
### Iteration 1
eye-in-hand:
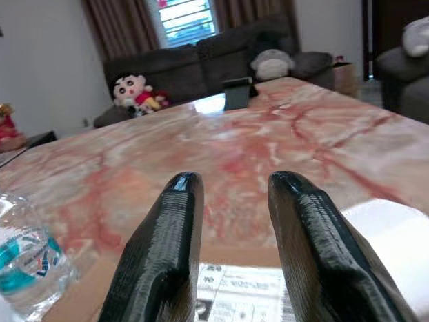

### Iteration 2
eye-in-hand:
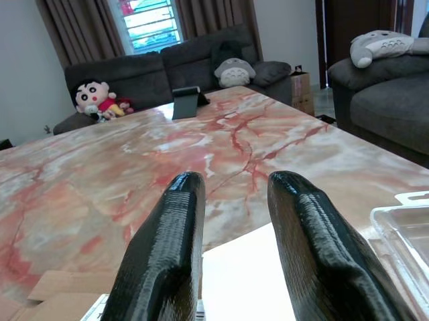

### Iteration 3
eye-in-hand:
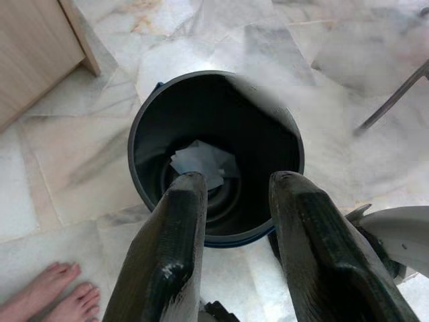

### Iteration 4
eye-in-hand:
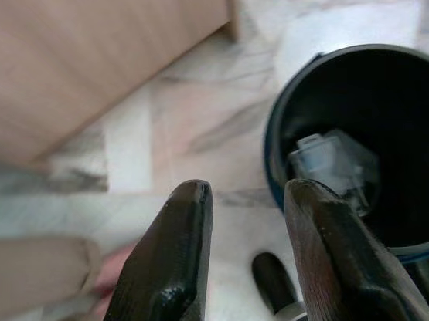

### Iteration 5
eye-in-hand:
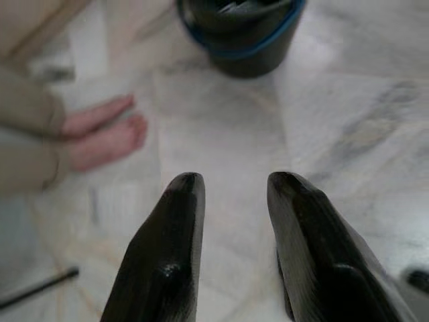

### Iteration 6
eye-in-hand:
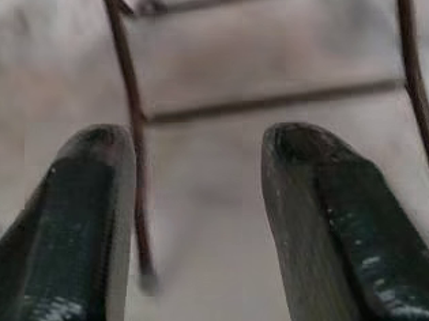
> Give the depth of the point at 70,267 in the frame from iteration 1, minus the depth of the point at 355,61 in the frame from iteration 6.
-657mm
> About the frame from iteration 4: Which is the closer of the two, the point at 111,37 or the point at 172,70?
the point at 111,37
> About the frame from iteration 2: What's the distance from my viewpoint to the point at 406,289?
approx. 174mm
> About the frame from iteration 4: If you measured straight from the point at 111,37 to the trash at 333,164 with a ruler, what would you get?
approx. 496mm
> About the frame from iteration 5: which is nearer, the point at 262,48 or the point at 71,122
the point at 262,48
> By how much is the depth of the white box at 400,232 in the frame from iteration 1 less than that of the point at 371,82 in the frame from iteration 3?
699mm
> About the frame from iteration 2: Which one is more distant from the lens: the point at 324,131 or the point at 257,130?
the point at 257,130
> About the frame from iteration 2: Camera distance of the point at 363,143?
approx. 363mm
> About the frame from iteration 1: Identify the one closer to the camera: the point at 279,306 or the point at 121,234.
the point at 279,306
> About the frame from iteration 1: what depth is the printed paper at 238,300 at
approx. 200mm
